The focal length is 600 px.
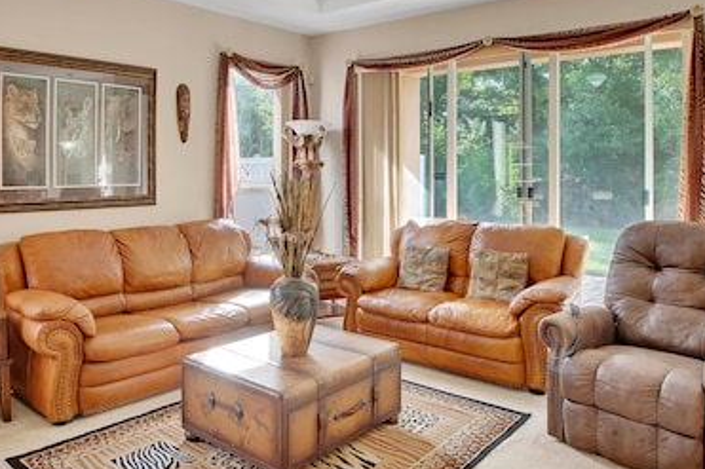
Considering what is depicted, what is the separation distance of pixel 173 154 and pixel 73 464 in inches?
105

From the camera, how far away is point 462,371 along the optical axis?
13.8 feet

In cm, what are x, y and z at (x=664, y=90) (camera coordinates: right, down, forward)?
(217, -104, 450)

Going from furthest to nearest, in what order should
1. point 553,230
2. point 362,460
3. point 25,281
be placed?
point 553,230 > point 25,281 > point 362,460

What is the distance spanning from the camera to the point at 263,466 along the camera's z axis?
273cm

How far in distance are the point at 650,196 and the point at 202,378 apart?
342cm

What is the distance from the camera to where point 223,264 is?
4736mm

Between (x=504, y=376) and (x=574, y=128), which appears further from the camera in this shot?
(x=574, y=128)

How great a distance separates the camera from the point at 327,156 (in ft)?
20.2

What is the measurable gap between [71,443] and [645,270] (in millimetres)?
3188

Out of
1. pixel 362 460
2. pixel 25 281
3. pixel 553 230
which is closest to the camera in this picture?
pixel 362 460

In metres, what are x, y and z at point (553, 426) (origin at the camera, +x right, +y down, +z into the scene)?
(1.00, 0.95, 3.36)

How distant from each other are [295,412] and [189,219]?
273cm

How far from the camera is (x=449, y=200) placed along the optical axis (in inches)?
218

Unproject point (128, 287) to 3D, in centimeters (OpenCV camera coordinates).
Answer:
(-158, 37, 411)

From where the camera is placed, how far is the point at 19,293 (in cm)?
346

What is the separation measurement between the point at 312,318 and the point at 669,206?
288 centimetres

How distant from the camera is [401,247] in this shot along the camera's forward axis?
508cm

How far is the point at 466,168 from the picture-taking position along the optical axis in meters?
5.44

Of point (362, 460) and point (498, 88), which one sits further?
point (498, 88)

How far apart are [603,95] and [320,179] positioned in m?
2.66

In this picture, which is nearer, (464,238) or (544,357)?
(544,357)

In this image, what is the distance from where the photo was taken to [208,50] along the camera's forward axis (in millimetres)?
4997
